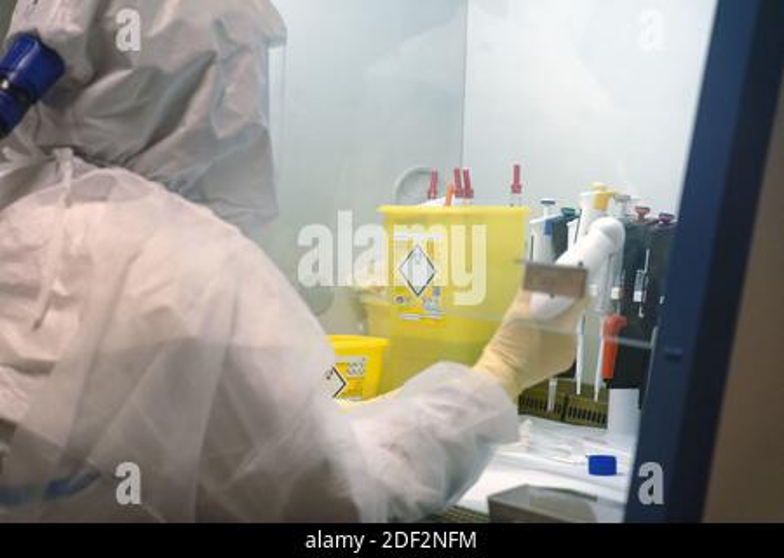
The pipette at pixel 588,218 measures 5cm across.
Measured along its longest side, the pipette at pixel 588,218 is about 25cm.
The actual length of the biohazard label at pixel 420,276 is close to 11cm.
The width across the yellow sharps container at pixel 446,283 works out to 16cm.
Ranking the pipette at pixel 588,218 and the white latex glove at pixel 530,347 by depth, the farther comes out as the pipette.
